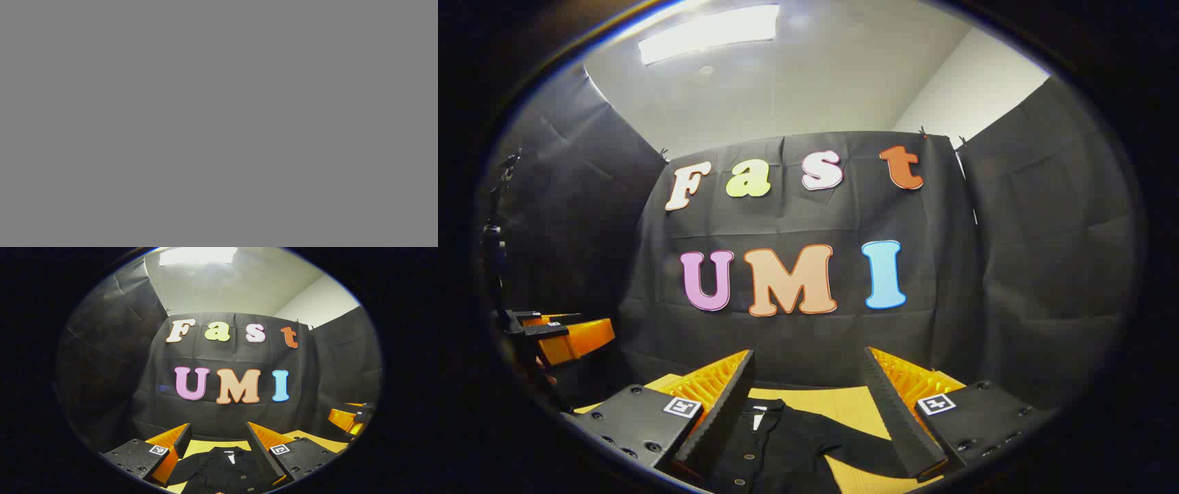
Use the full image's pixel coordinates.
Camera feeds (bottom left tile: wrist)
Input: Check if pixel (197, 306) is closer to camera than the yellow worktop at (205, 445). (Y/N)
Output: N
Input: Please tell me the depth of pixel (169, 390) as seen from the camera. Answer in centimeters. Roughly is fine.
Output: 82
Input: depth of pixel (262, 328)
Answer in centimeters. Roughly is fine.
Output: 90
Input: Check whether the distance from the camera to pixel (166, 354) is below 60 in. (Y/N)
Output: Y
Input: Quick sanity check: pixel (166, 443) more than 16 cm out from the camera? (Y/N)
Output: N
